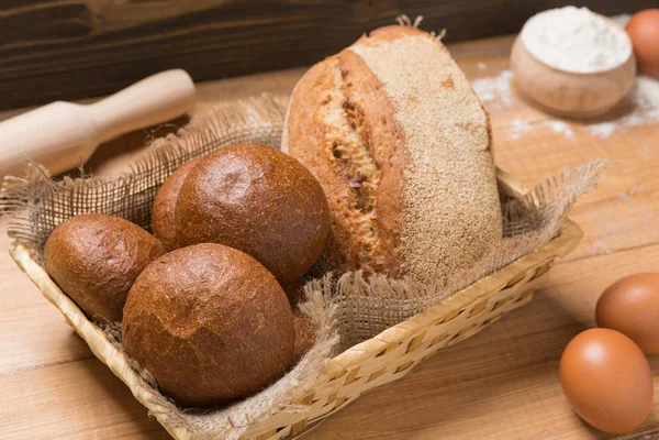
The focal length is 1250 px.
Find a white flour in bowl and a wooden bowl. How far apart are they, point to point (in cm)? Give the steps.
White flour in bowl: pixel (576, 40), depth: about 87.7 cm
Wooden bowl: pixel (570, 85), depth: about 87.0 cm
Difference in the image plane: about 3.3 cm
Depth difference = 87.7 - 87.0 = 0.7 cm
Total distance = sqrt(difference in the image plane^2 + depth difference^2) = sqrt(3.3^2 + 0.7^2) = 3.4 cm
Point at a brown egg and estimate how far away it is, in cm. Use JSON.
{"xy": [607, 380], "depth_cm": 65.0}
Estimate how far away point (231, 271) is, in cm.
60.0
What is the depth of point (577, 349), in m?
0.668
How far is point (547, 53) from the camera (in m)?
0.878
